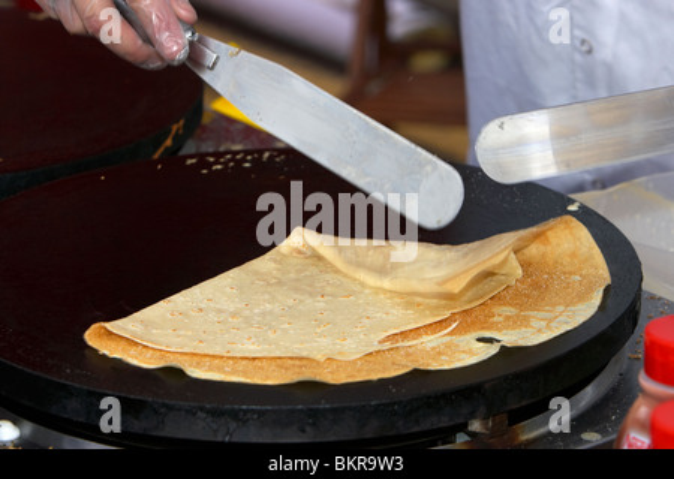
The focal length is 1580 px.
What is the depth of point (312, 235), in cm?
106.0
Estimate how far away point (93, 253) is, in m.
1.024
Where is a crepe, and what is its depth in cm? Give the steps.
Pixel: (441, 342)
Endpoints: (108, 355), (607, 274)
Size in the image = sqrt((607 - 108)^2 + (355 - 274)^2) = 506 px
Real size: about 30.1 cm
Depth = focal length * real size / size in the image = 1580 * 30.1 / 506 = 94.0 cm
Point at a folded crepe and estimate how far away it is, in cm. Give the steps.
Pixel: (369, 306)
Endpoints: (90, 342), (607, 274)
Size in the image = sqrt((607 - 90)^2 + (342 - 274)^2) = 521 px
Real size: about 31.9 cm
Depth = focal length * real size / size in the image = 1580 * 31.9 / 521 = 96.7 cm
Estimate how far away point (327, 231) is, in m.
1.077
